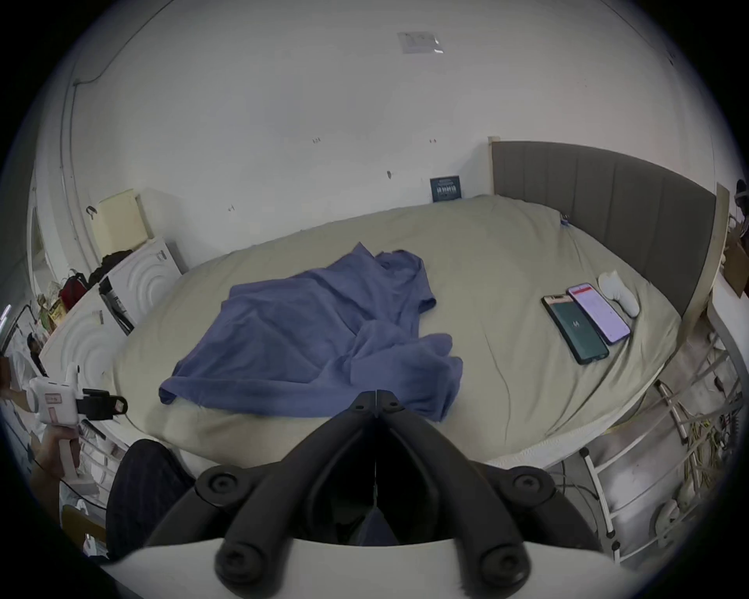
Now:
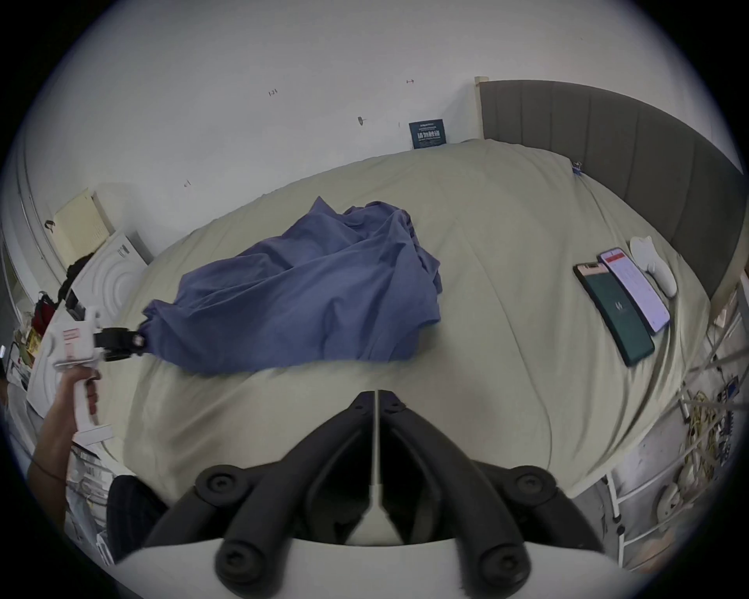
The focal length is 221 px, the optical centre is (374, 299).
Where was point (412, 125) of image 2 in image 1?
[432, 181]
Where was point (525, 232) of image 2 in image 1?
[507, 275]
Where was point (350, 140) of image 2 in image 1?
[379, 190]
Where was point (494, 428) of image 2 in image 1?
[468, 394]
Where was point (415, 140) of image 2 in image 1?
[434, 194]
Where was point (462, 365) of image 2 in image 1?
[449, 357]
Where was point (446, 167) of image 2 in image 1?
[456, 222]
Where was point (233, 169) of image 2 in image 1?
[276, 203]
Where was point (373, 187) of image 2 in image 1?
[397, 237]
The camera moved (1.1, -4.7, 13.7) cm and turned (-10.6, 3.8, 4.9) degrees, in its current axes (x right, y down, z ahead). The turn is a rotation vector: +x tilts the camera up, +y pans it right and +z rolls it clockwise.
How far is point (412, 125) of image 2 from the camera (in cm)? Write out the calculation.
Match in image 1: (432, 181)
Lens distortion: too large to triangulate
Depth ~ 84.3 cm
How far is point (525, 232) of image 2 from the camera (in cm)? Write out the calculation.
Match in image 1: (507, 275)
Lens distortion: too large to triangulate
Depth ~ 30.0 cm
